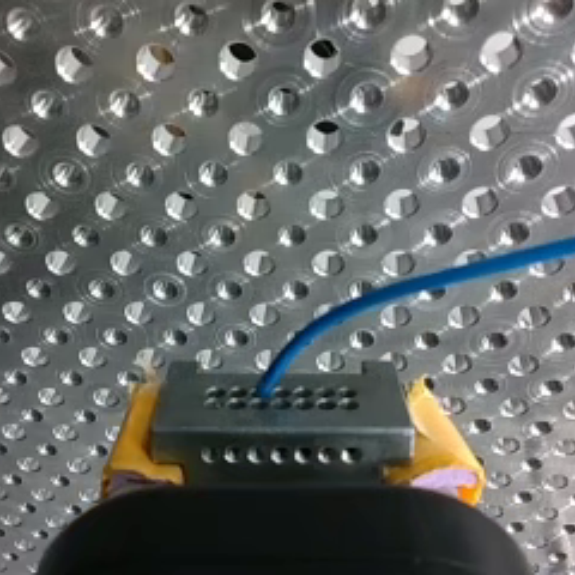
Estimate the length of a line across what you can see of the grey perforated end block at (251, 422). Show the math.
Real size: about 4.0 cm
Edges: (154, 422), (410, 422)
Size in the image = 410 - 154 = 256 px
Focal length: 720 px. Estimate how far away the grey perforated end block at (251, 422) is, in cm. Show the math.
Distance = focal length * real size / size in the image = 720 * 4.0 / 256 = 11.2 cm
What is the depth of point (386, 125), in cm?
17.7
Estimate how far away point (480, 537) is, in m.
0.08
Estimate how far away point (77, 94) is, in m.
0.18
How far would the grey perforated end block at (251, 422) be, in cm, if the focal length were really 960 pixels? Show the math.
Distance = focal length * real size / size in the image = 960 * 4.0 / 256 = 15.0 cm
